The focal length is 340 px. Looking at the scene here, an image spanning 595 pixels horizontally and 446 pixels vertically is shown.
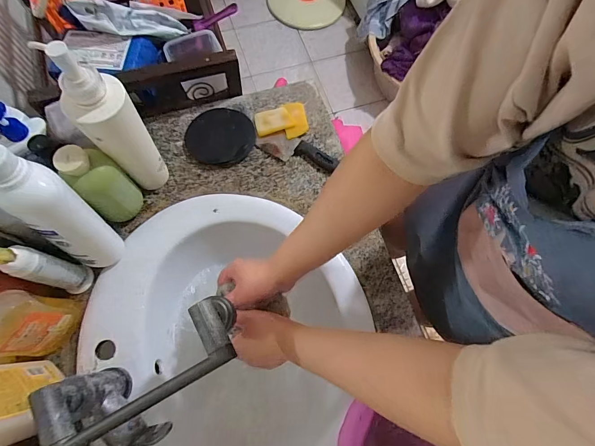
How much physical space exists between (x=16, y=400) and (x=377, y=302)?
0.483m

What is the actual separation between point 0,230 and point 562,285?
2.081 ft

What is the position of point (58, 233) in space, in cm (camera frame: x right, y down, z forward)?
(-30.1, 1.4, 42.4)

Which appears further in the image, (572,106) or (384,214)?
(384,214)

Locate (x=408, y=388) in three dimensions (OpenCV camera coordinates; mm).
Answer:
(99, 148, 301)

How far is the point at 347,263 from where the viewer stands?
1.838 feet

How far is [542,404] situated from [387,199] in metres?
0.215

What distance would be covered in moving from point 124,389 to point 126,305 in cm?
11.9

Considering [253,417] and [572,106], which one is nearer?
[572,106]

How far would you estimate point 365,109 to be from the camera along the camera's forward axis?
1529mm

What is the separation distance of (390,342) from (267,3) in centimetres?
183.9

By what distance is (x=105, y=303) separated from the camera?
0.515 meters

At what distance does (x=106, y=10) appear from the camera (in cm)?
58.6

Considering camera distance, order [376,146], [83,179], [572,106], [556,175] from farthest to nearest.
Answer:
[83,179], [376,146], [556,175], [572,106]

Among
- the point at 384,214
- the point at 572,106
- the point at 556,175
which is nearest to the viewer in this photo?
the point at 572,106

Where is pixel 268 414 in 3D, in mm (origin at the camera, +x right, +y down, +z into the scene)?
(-45, 296, 521)

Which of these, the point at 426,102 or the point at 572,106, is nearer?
the point at 572,106

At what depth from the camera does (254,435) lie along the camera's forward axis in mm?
495

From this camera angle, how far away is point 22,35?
0.795 meters

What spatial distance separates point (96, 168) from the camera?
1.509ft

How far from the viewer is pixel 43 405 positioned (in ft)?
1.072

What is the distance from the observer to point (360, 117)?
151.3 centimetres

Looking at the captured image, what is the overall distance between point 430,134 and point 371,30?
4.305ft
